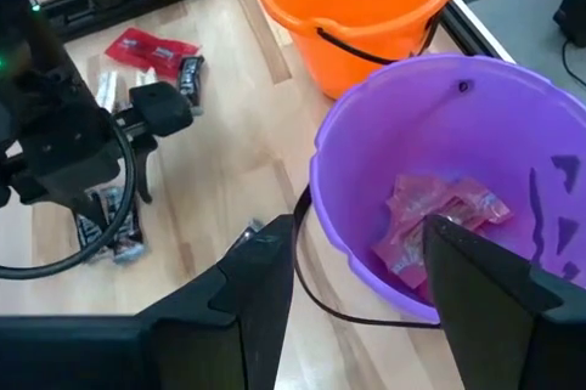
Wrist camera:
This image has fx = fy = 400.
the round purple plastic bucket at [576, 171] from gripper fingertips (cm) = 20.9
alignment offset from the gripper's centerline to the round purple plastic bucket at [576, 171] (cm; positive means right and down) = [14.9, 3.6]
